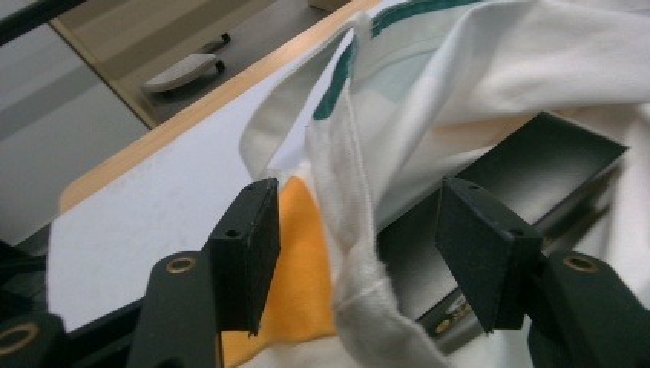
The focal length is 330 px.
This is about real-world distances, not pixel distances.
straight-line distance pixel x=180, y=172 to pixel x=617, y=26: 37 centimeters
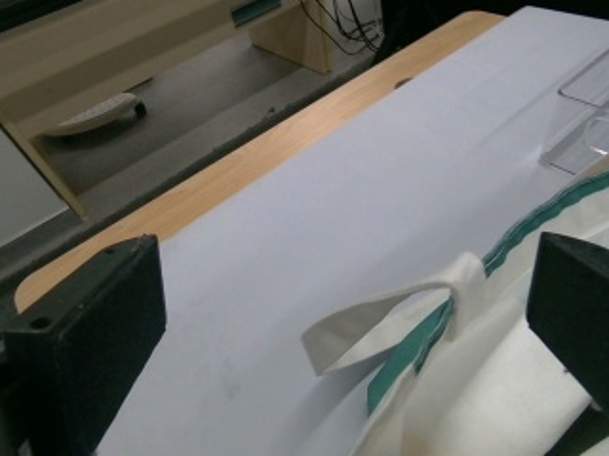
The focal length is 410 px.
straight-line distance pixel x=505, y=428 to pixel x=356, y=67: 174 centimeters
